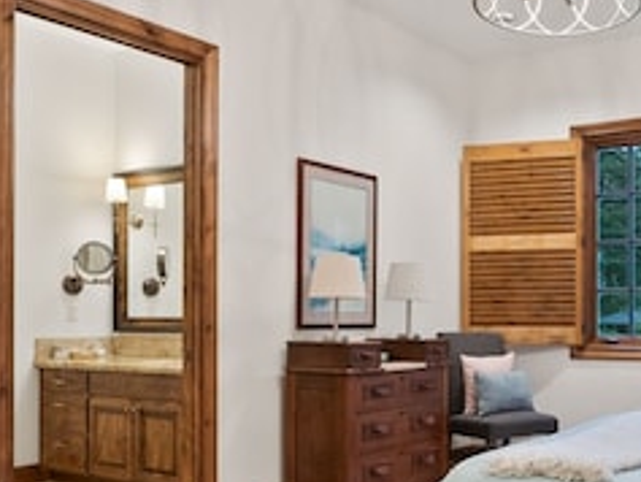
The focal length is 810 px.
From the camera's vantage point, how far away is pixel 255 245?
437 centimetres

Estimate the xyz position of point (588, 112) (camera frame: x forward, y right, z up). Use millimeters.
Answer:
(5331, 1829, 883)

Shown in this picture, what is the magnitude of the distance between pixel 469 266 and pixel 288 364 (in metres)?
1.79

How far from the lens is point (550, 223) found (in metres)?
5.29

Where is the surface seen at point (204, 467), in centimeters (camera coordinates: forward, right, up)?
(401, -52, -109)

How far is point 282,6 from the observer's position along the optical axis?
463 centimetres

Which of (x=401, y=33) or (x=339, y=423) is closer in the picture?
(x=339, y=423)

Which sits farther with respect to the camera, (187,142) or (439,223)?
(439,223)

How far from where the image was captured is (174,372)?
16.0ft

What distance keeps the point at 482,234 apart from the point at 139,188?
241cm

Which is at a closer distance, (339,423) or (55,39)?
(339,423)

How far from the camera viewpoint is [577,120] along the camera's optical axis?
5.38 m

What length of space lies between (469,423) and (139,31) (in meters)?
2.65

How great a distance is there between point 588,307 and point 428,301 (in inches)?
42.9

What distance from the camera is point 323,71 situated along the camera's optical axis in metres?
4.82

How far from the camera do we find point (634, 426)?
8.97 ft

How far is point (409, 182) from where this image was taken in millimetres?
5364

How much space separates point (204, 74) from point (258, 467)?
197cm

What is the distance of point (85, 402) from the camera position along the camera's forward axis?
17.8 ft

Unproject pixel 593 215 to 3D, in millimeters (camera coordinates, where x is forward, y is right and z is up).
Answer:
(5379, 1901, 189)

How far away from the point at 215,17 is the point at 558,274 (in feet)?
8.53
